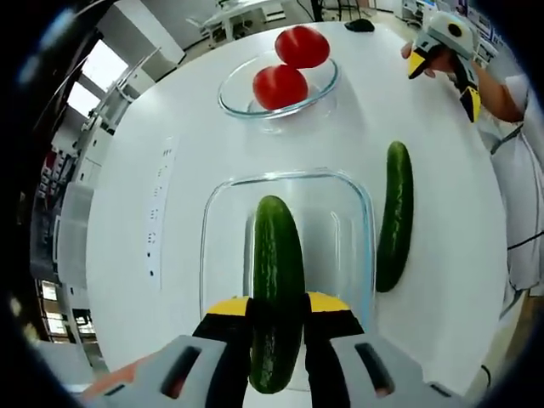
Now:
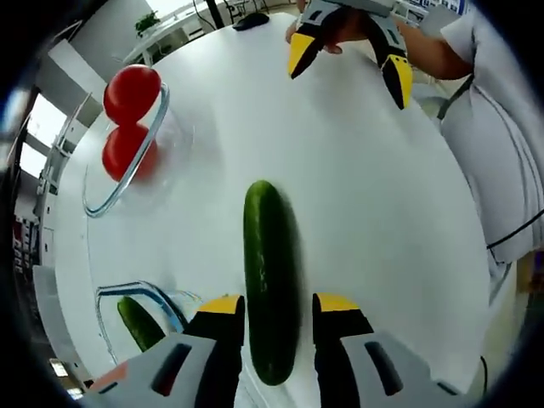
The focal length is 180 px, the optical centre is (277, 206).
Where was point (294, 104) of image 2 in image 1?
[409, 106]
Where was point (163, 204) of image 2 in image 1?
[309, 136]
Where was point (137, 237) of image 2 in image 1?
[270, 156]
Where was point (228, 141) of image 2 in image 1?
[367, 112]
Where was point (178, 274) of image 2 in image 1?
[318, 189]
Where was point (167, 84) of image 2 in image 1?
hidden
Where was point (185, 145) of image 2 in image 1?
[330, 103]
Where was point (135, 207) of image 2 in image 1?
[270, 133]
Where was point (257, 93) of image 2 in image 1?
[383, 89]
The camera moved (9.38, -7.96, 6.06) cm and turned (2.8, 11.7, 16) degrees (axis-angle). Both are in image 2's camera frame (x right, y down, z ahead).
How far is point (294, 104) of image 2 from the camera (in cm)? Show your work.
Match in image 1: (409, 106)
Lens distortion: too large to triangulate
Depth by eye ≈ 17.1 cm
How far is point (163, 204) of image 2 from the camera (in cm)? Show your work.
Match in image 1: (309, 136)
Lens distortion: too large to triangulate
Depth by eye ≈ 16.5 cm
